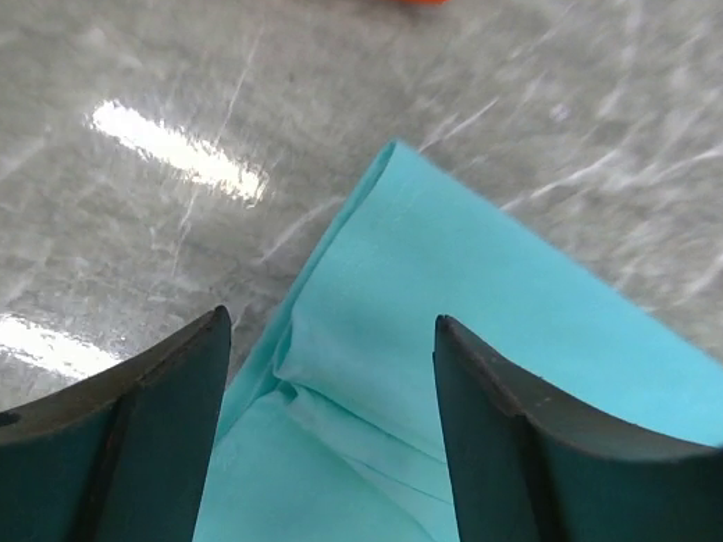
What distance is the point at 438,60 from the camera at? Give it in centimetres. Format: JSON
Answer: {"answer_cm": 24.1}
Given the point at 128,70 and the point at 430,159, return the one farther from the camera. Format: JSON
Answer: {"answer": "point at 430,159"}
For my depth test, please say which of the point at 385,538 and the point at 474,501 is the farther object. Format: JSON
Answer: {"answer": "point at 385,538"}
